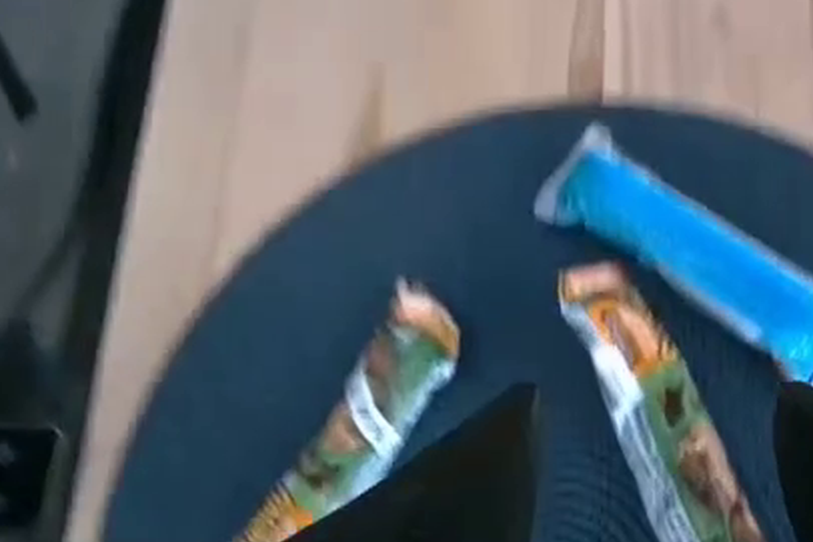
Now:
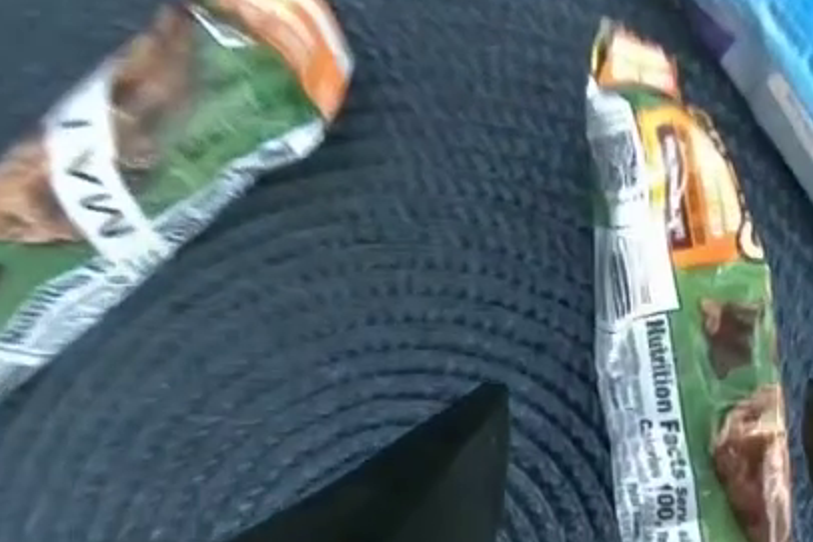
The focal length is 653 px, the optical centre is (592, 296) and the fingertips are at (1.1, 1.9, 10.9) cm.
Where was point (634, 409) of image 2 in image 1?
[636, 455]
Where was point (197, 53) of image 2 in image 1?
[395, 346]
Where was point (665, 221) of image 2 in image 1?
[621, 356]
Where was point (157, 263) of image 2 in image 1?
[398, 448]
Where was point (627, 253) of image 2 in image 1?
[607, 378]
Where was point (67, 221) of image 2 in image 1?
[362, 437]
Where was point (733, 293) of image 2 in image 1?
[668, 379]
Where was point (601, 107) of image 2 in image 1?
[569, 316]
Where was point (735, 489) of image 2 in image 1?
[695, 482]
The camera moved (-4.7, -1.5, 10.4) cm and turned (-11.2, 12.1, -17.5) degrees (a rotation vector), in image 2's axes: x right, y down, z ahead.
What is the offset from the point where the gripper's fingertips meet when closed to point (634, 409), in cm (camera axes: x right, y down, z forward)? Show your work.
Same point in image 1: (636, 455)
Lens distortion: small
Without the rotation = (636, 455) rotated by (11.2, -12.1, 17.5) degrees = (470, 312)
Disparity in x = 470 − 634 = -164 px
Pixels from centre = 470 − 592 = -122 px
Depth = (focal length × move right − pixels from centre × move ahead) / disparity = (653 × (-4.7) − (-122) × 10.4) / (-164) = (-3069.1 − (-1268.8)) / (-164) = -1800.3 / (-164) = 11.0 cm
Right of the camera = (x − centre x) × depth / focal length = (634 − 592) × 11.0 / 653 = 0.7 cm
Down from the camera = (y − centre y) × depth / focal length = (409 − 296) × 11.0 / 653 = 1.9 cm
Offset = (right, down, depth) − fingertips = (0.7, 1.9, 11.0) − (1.1, 1.9, 10.9) = (-0.4, 0.0, 0.1) cm
Between the fingers? yes
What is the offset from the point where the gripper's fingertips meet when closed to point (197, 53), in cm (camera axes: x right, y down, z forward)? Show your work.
Same point in image 1: (395, 346)
Lens distortion: small
Without the rotation = (395, 346) rotated by (11.2, -12.1, 17.5) degrees = (243, 127)
Disparity in y = 127 − 53 = 74 px
Pixels from centre = 127 − 296 = -169 px
Depth = (focal length × move down − pixels from centre × move ahead) / disparity = (653 × (-1.5) − (-169) × 10.4) / 74 = (-979.5 − (-1757.6)) / 74 = 778.1 / 74 = 10.5 cm
Right of the camera = (x − centre x) × depth / focal length = (197 − 592) × 10.5 / 653 = -6.4 cm
Down from the camera = (y − centre y) × depth / focal length = (53 − 296) × 10.5 / 653 = -3.9 cm
Offset = (right, down, depth) − fingertips = (-6.4, -3.9, 10.5) − (1.1, 1.9, 10.9) = (-7.5, -5.8, -0.4) cm
Between the fingers? no
